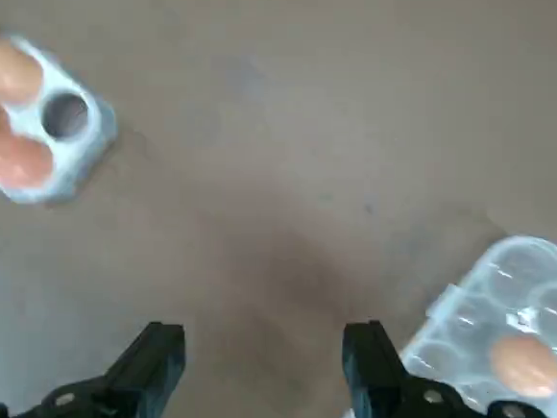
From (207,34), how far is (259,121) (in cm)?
8.4

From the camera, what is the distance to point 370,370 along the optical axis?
0.098 metres

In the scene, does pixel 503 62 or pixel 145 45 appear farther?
pixel 145 45

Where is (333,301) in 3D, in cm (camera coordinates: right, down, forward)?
(4.6, 7.7, 30.9)

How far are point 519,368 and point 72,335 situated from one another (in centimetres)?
36.2

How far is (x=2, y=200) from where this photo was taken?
0.333m

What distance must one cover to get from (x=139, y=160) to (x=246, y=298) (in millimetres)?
148

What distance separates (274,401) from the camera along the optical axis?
319mm

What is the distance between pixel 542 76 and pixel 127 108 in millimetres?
336

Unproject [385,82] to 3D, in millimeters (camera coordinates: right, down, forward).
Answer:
(86, -102, 296)

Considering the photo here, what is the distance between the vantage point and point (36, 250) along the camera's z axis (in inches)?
13.07

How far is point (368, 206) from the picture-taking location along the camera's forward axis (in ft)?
0.992

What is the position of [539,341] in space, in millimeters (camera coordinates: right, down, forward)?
(196, 100, 270)

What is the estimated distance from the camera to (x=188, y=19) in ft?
1.012

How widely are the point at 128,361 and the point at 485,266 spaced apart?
0.849 feet

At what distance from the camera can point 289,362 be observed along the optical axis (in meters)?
0.316

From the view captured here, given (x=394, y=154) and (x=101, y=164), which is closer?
(x=394, y=154)

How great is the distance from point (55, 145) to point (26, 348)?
18.9 centimetres

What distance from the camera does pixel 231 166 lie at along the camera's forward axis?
1.022ft

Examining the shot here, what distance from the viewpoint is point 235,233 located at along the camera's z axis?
314 mm

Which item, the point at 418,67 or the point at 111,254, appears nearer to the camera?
the point at 418,67
